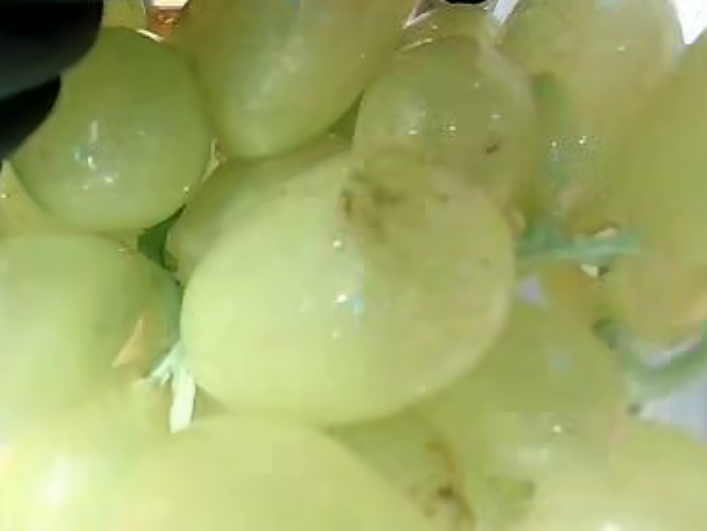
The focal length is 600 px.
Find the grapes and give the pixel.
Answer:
(342, 284)

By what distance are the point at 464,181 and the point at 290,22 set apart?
0.084 ft

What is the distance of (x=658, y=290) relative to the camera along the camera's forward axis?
3.29 inches

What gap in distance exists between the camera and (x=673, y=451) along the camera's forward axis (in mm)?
78

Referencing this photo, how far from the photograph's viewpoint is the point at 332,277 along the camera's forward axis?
0.205ft

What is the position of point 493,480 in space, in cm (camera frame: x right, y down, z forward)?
(1.6, 2.6, 7.6)

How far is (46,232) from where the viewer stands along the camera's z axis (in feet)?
0.24

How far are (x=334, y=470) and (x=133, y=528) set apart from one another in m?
0.02

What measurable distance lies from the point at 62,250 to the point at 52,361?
0.046ft

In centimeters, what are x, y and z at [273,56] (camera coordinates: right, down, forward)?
(-0.9, -2.3, 6.8)

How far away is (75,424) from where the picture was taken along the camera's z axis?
7.6 centimetres

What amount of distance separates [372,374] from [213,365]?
0.02m

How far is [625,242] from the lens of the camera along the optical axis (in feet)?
0.27

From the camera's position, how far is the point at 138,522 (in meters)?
0.07

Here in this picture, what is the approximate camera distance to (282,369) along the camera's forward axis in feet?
0.22
